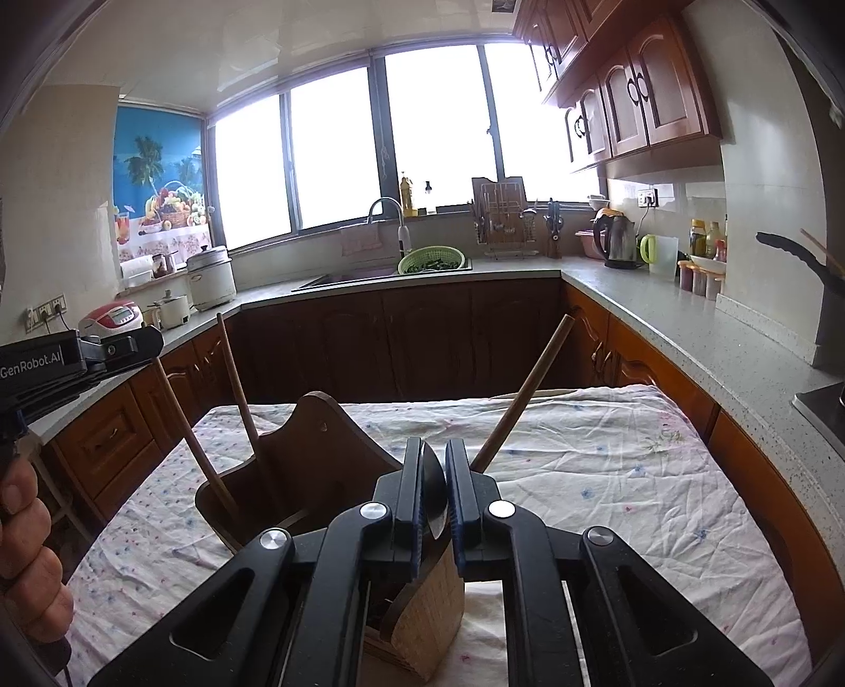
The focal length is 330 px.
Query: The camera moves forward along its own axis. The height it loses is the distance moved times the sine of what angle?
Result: 23°
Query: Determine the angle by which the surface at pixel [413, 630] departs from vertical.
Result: 1°
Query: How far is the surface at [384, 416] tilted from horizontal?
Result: 0°
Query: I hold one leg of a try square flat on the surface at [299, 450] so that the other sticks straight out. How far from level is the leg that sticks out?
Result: 13°
